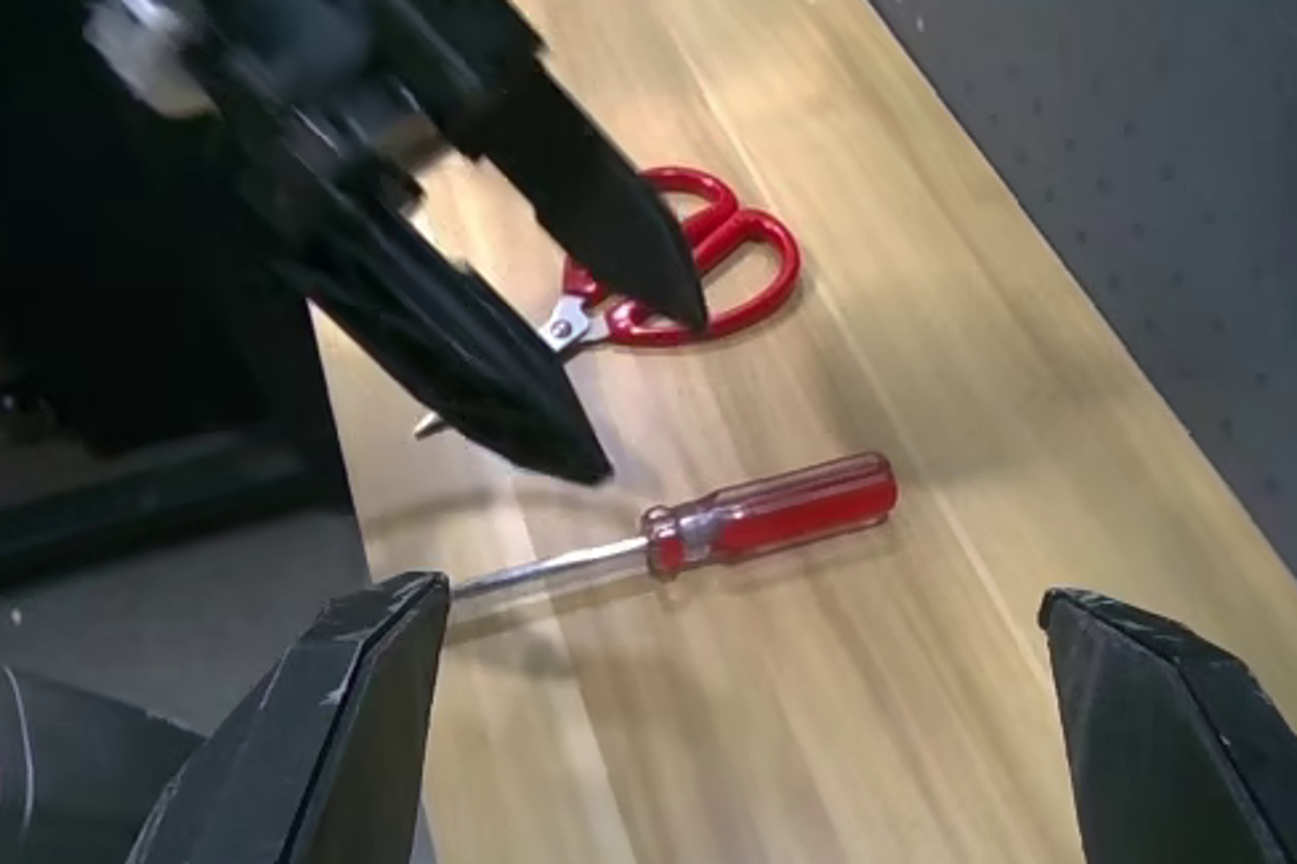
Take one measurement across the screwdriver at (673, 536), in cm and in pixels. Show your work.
True size ≈ 2.1 cm
Opposite edges: (666, 505), (682, 569)
Size in the image = sqrt((682 - 666)^2 + (569 - 505)^2) = 66 px
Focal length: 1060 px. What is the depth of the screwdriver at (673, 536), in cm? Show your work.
Depth = focal length * true size / size in the image = 1060 * 2.1 / 66 = 33.7 cm
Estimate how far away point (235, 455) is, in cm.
98.7
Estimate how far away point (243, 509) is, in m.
1.008
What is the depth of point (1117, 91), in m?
0.360
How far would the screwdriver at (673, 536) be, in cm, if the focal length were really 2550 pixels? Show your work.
Depth = focal length * true size / size in the image = 2550 * 2.1 / 66 = 81.1 cm
